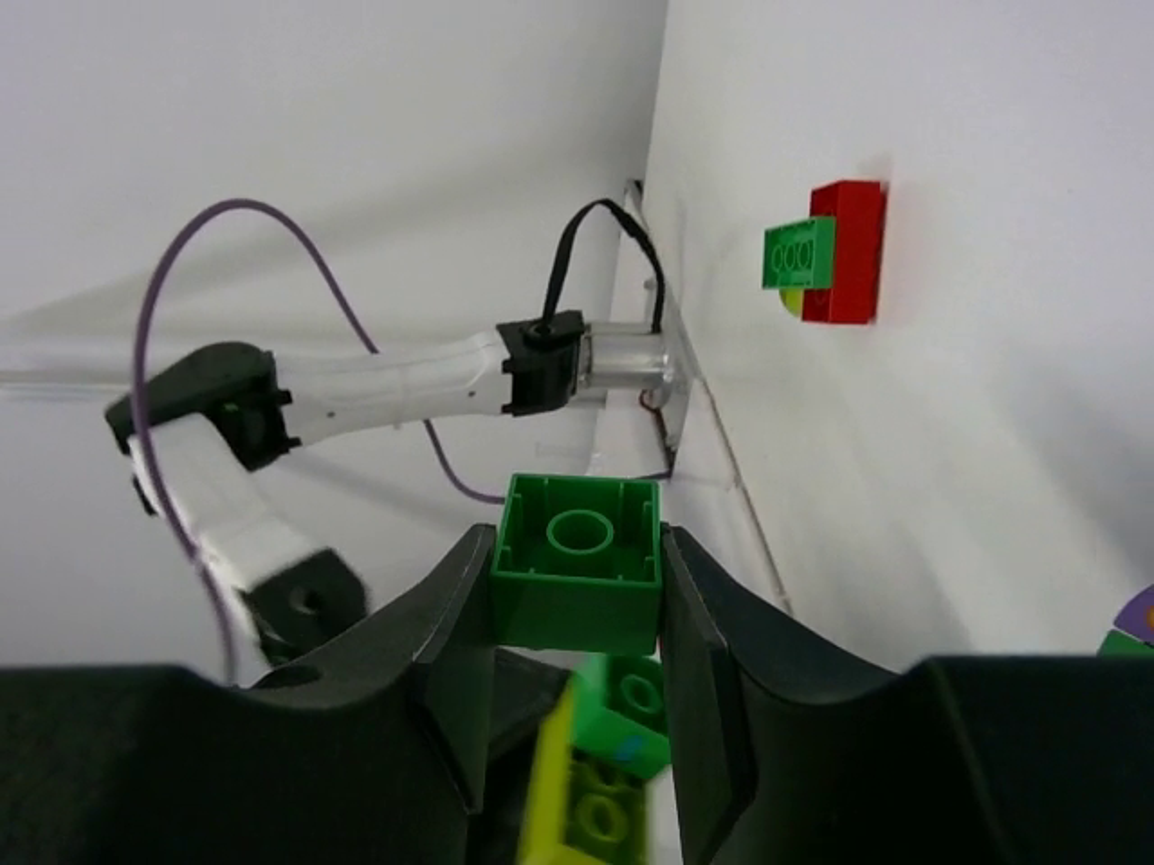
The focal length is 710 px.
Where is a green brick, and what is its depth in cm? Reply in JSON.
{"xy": [574, 581], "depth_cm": 12.9}
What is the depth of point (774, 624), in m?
0.091
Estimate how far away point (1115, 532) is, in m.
0.198
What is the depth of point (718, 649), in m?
0.082
